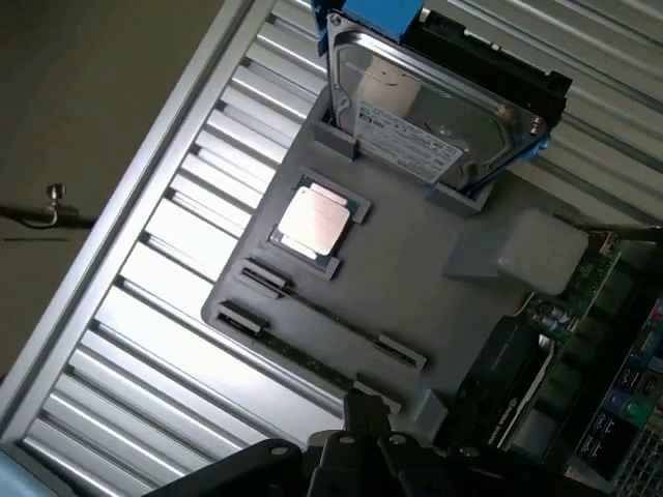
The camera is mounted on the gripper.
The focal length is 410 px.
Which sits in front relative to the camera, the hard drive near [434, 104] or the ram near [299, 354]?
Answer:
hard drive
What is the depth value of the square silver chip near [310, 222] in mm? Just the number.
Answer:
293
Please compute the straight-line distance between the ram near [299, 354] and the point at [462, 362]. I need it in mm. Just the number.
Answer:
119
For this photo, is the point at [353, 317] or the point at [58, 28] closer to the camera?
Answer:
point at [353, 317]
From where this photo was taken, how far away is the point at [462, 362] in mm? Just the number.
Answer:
296
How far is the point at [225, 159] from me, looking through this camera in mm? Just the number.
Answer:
321
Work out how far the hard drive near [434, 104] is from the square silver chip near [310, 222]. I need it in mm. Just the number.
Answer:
138
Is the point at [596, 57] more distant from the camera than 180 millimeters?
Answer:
yes
